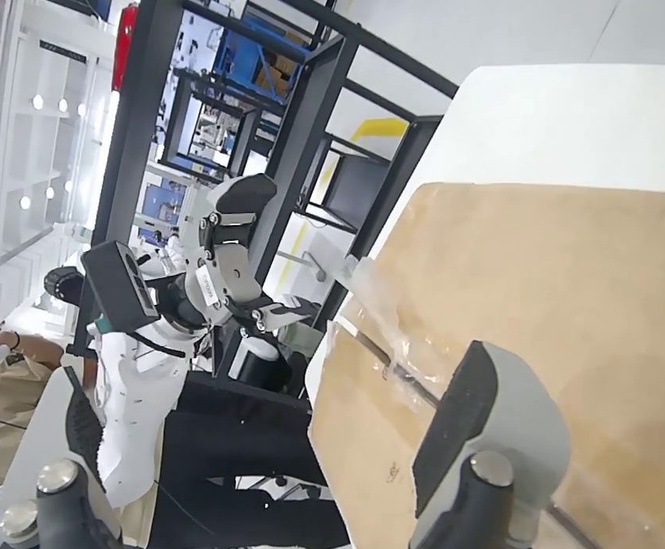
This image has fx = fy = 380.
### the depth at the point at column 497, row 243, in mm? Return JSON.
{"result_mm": 226}

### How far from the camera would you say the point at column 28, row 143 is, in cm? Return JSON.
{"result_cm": 468.2}

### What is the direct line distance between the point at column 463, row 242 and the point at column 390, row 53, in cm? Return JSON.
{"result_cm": 64.1}

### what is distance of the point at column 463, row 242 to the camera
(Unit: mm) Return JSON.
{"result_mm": 251}

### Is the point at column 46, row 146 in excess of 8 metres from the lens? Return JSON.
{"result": false}

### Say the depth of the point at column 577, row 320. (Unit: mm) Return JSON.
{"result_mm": 169}

